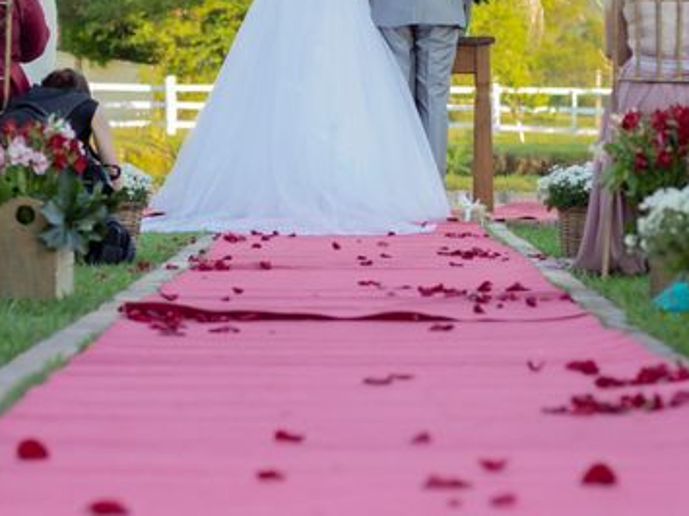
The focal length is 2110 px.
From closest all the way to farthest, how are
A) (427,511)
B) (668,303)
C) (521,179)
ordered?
(427,511) → (668,303) → (521,179)

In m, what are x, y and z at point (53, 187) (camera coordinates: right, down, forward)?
(-0.93, -0.23, 6.74)

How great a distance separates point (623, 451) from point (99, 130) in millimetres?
4925

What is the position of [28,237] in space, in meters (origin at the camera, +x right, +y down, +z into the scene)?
(-0.98, -0.06, 6.51)

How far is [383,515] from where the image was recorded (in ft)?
10.4

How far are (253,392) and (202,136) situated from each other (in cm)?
638

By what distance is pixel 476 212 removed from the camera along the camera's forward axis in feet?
36.7

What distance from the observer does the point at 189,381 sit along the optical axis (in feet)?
15.4

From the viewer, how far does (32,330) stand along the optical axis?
5.69 meters

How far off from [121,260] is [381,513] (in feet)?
16.9

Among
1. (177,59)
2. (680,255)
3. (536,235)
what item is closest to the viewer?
(680,255)

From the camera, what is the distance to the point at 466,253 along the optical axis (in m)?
8.55

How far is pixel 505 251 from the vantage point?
9.10m

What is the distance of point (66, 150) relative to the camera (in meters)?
6.76

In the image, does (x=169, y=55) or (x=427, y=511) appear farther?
(x=169, y=55)

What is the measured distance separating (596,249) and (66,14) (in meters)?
31.0

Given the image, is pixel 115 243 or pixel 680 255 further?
pixel 115 243

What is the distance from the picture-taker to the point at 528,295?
6816mm

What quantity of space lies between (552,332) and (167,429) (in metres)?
2.00

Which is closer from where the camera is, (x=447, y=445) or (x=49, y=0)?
(x=447, y=445)

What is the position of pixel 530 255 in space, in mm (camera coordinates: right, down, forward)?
(785, -12, 8902)

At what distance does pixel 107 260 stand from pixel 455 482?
4.98m

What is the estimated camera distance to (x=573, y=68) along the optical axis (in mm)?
50120
